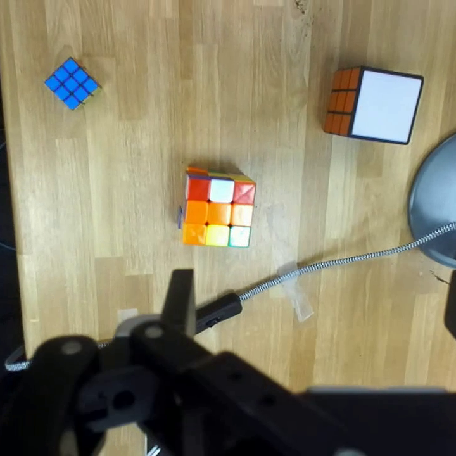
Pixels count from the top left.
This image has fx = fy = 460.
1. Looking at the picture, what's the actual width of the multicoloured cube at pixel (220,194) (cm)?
5.5
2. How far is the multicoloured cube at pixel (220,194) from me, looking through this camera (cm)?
36.7
